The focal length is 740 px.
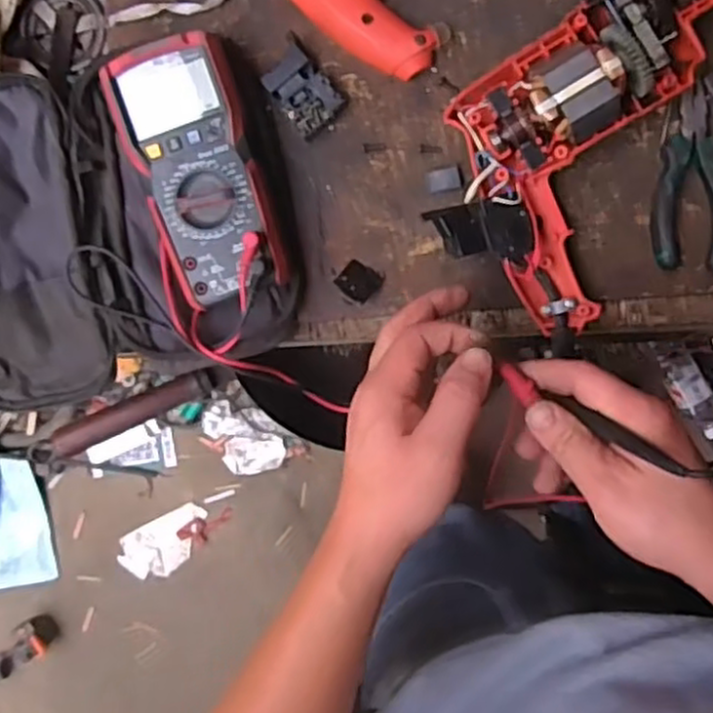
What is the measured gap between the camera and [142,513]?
4.848 feet

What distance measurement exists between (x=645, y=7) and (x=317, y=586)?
406 millimetres

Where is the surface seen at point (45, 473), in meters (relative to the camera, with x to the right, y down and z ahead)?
(-0.591, 0.215, 1.472)

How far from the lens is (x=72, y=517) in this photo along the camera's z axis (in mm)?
1487

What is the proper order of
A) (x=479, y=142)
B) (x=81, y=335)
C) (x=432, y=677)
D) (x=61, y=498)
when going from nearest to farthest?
(x=432, y=677) < (x=479, y=142) < (x=81, y=335) < (x=61, y=498)

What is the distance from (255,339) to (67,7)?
0.949 feet

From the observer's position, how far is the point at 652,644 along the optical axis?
423 millimetres

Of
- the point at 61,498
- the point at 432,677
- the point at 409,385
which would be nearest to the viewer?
the point at 409,385

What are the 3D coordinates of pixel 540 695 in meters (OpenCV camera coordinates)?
(0.095, 0.171, 0.396)

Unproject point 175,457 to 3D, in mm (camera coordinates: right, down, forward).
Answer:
(-343, 185, 1455)

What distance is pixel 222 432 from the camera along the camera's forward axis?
1428mm

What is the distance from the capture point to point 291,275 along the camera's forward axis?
0.533 m

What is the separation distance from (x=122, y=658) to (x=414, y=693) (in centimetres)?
124.8

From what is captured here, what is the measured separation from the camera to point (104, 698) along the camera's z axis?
1.541m

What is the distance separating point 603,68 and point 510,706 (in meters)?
0.373

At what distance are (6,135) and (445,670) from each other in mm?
459

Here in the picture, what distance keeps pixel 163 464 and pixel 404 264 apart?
40.77 inches

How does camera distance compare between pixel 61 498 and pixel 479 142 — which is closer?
pixel 479 142

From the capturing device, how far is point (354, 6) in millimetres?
510

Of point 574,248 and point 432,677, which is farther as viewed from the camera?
point 574,248

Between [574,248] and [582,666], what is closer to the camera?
[582,666]

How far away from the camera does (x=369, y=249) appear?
0.539 metres

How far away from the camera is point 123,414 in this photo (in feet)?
2.488
